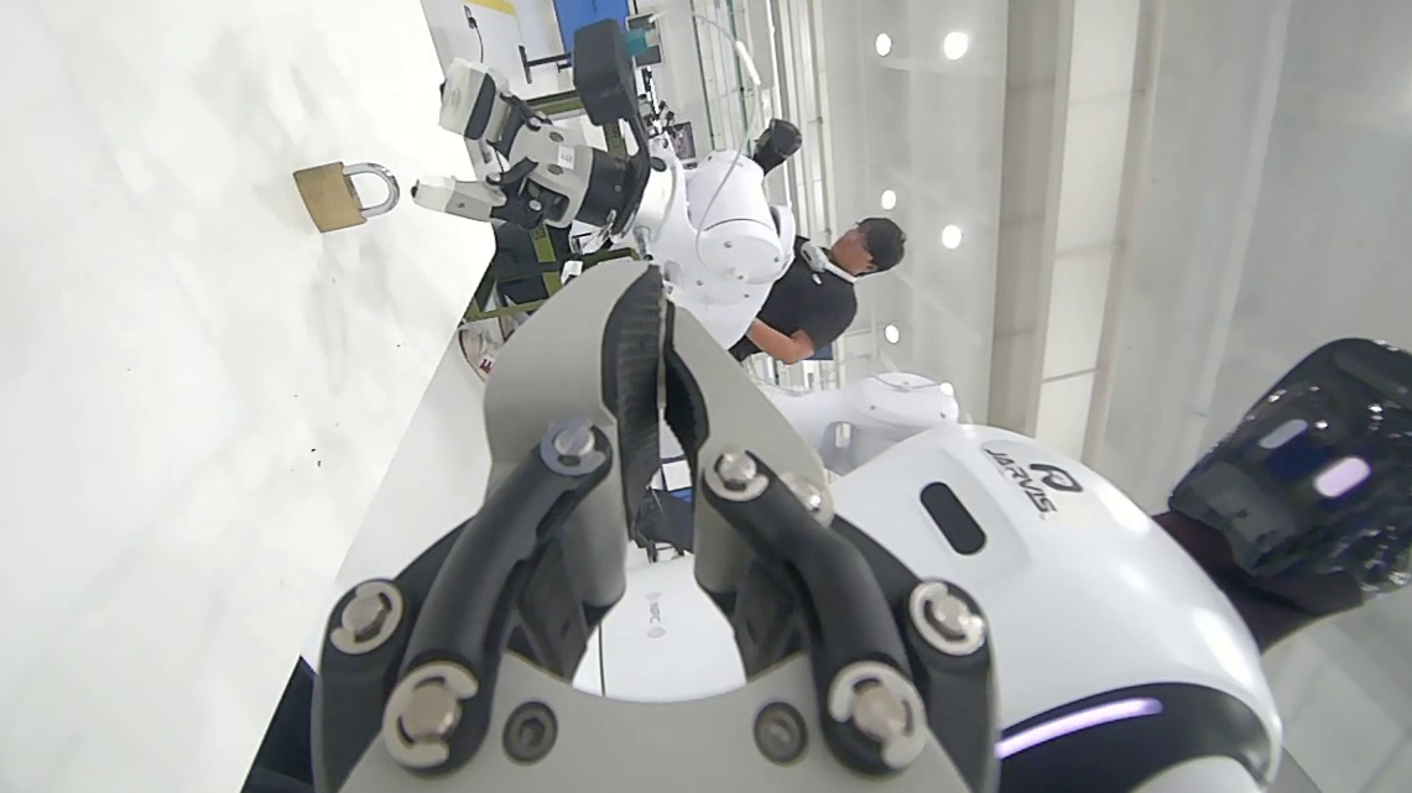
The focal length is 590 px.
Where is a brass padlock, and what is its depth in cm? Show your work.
Position in the image: (328, 194)
Endpoints: (342, 163), (355, 225)
Span in the image = √((355 - 342)² + (225 - 163)²) = 63 px
Physical span ≈ 4.3 cm
Distance from the camera = focal length × physical span / span in the image = 590 × 4.3 / 63 = 40.3 cm
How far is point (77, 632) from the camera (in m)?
0.192
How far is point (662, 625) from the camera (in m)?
0.418
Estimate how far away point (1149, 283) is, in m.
3.139
